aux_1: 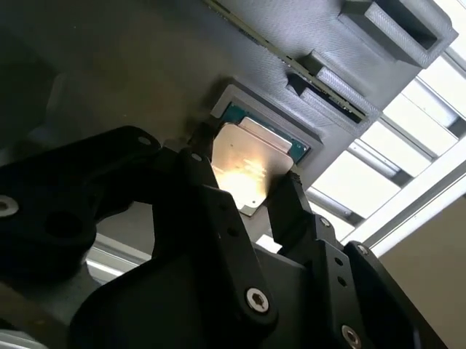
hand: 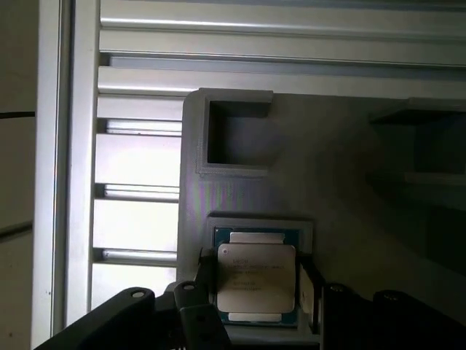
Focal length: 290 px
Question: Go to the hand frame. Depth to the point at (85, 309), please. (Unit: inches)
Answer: 7.0 inches

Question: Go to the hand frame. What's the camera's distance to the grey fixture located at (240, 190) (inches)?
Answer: 6.5 inches

